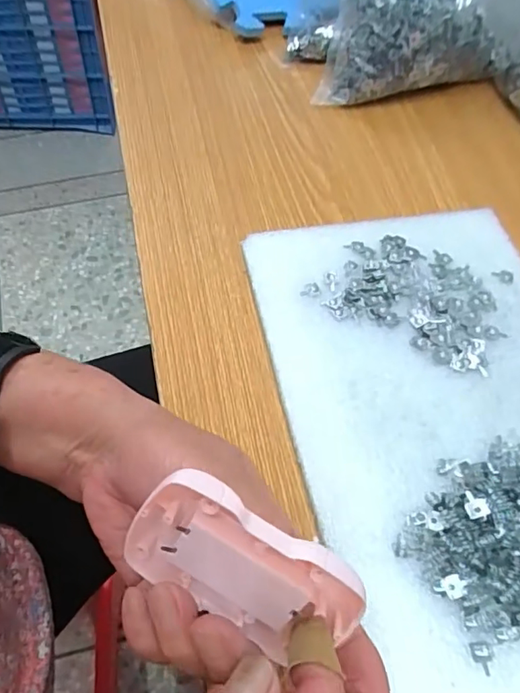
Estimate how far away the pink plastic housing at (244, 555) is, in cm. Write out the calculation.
Edges: (141, 504), (351, 636)
True span ≈ 9.7 cm
Apparent span = √((351 - 141)² + (636 - 504)²) = 248 px
Focal length ≈ 530 px
Distance = focal length · true span / apparent span = 530 · 9.7 / 248 = 20.7 cm
